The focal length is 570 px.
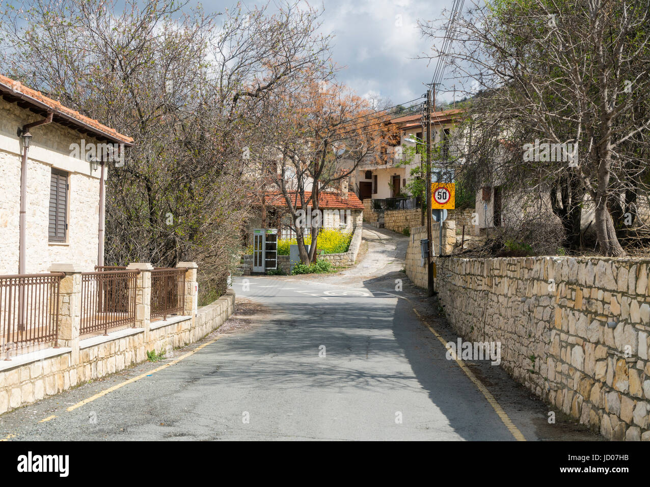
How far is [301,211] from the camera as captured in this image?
37.4 metres

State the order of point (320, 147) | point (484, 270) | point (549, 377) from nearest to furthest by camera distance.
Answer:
point (549, 377) → point (484, 270) → point (320, 147)

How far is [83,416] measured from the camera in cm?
676

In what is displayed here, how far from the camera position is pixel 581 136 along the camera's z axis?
39.2ft

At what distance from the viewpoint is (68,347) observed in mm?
8237

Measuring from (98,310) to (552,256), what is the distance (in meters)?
7.17

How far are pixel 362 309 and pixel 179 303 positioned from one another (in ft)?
28.0

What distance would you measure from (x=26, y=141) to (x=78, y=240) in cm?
293

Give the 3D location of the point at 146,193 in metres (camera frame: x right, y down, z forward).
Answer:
(-4.87, -1.37, 15.67)

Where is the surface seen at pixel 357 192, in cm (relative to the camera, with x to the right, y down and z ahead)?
(357, -553, 6226)

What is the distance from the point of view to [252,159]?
55.2ft

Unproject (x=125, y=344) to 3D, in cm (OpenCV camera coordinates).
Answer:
(-351, 178, 1007)

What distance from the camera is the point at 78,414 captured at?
6.84 metres

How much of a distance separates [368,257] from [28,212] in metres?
29.5

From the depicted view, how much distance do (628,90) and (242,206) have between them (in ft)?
36.9

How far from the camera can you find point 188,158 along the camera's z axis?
1578 cm

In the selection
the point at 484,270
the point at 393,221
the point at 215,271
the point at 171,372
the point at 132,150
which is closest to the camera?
the point at 171,372

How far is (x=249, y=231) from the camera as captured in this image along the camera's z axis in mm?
39013

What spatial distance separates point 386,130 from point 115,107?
29.9 metres

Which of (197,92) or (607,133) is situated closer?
(607,133)

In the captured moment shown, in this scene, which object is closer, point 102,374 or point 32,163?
point 102,374

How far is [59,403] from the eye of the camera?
740 cm
